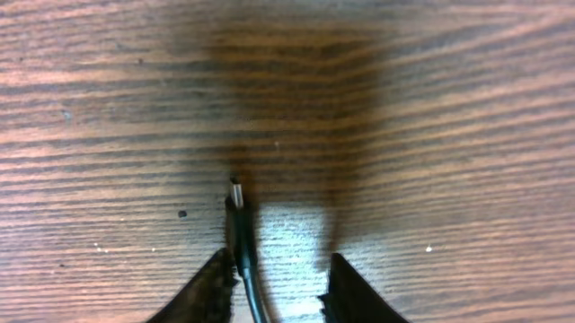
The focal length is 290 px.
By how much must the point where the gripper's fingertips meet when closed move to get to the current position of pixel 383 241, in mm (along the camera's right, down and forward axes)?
(33, -7, 4)

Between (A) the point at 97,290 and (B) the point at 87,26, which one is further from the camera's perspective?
(A) the point at 97,290

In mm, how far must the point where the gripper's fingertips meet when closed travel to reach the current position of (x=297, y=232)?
12

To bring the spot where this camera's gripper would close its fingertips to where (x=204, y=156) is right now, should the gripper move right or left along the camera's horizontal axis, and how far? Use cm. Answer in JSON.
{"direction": "left", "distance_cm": 2.4}

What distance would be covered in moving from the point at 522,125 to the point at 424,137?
27 mm

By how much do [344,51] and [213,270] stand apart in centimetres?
6.7

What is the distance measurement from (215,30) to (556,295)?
0.15m

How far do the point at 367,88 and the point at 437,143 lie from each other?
0.088ft

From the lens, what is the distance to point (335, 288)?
3.36 inches

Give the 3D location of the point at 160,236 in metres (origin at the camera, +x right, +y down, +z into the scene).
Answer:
(-0.043, 0.027, 0.101)

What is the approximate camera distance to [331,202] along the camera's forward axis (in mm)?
93

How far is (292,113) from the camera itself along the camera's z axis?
0.08 metres

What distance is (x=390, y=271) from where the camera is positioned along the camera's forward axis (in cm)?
10.3

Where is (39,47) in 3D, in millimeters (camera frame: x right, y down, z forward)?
(-66, -30, 78)

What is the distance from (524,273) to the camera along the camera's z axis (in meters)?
0.10

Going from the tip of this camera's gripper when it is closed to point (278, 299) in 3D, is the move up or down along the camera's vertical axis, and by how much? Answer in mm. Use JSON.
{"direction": "down", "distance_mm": 18}

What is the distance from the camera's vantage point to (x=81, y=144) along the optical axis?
0.09 meters

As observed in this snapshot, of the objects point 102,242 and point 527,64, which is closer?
point 527,64

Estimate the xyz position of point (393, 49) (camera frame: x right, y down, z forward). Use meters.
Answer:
(0.028, -0.029, 0.075)

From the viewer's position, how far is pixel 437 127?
83 millimetres

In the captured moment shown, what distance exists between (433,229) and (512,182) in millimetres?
27

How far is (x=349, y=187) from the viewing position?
91 millimetres

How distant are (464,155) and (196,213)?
85 millimetres

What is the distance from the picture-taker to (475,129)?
8.3 cm

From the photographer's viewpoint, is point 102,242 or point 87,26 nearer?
point 87,26
